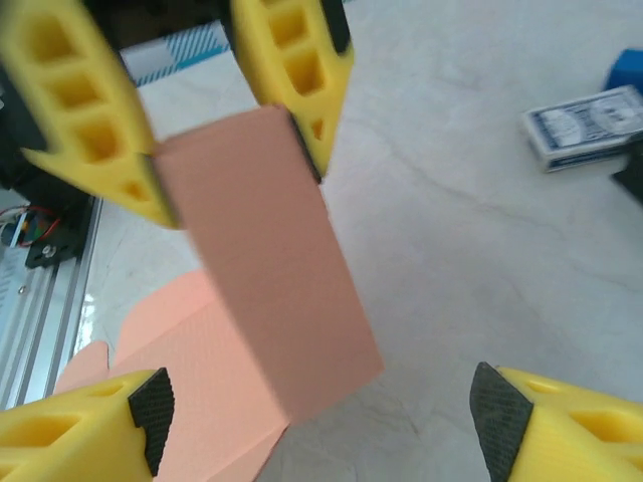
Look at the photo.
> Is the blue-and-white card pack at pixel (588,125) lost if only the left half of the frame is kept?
yes
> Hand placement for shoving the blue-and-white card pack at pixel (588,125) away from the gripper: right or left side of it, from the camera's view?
left
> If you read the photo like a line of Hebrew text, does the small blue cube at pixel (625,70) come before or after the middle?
before
